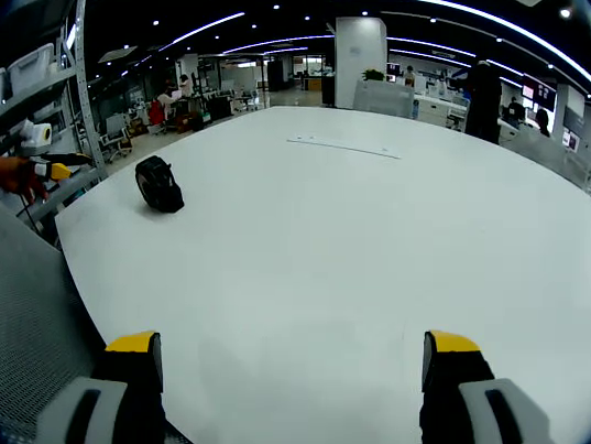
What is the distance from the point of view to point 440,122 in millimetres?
2366

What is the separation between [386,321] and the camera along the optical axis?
0.181m

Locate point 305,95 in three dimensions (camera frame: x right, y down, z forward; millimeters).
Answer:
(263, -3328, 5465)

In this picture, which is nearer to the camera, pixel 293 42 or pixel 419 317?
pixel 419 317

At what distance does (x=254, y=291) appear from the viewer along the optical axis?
216 millimetres

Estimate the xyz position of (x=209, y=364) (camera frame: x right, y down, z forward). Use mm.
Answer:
(-70, 115, 154)

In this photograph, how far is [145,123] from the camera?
4.226 meters

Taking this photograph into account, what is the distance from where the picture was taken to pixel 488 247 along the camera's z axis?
24.0cm

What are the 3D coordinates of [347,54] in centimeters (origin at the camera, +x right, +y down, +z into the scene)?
(124.8, -403.6, 444.1)

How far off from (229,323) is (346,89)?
5918mm

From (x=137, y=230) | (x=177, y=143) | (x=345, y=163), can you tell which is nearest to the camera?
(x=137, y=230)

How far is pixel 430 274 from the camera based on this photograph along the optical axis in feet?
0.711

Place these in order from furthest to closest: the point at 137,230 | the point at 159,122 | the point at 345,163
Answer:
the point at 159,122
the point at 345,163
the point at 137,230

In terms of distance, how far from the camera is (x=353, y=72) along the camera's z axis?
15.160 feet

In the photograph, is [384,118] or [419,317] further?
[384,118]

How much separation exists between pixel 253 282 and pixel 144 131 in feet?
19.203

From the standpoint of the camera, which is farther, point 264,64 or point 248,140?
point 264,64

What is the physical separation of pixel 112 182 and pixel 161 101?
14.849ft

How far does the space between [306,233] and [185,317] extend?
171 millimetres

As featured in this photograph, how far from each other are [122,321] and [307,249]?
22.5 centimetres

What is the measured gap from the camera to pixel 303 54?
16.947 ft

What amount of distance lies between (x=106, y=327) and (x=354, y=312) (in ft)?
0.851

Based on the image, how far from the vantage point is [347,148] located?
1.774 ft
